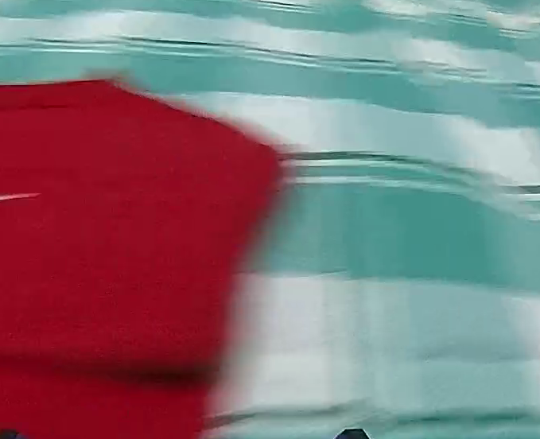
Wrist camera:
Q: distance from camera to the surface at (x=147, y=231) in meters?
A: The z-distance from the camera to the surface at (x=147, y=231) is 0.23 m.
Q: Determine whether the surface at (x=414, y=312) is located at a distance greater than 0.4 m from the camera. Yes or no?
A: No
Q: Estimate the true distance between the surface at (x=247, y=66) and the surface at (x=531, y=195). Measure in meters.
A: Between the surface at (x=247, y=66) and the surface at (x=531, y=195), the distance is 0.24 m.
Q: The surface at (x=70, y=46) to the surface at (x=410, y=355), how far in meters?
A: Between the surface at (x=70, y=46) and the surface at (x=410, y=355), the distance is 0.39 m.
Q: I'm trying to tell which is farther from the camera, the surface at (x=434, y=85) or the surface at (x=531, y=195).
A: Depth comparison of the surface at (x=434, y=85) and the surface at (x=531, y=195): the farther is the surface at (x=434, y=85).
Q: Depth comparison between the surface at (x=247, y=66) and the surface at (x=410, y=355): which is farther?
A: Of the pair the surface at (x=247, y=66) and the surface at (x=410, y=355), the one farther out is the surface at (x=247, y=66).
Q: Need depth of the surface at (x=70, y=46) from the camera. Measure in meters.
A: Relative to the camera, the surface at (x=70, y=46) sits at a depth of 0.41 m.
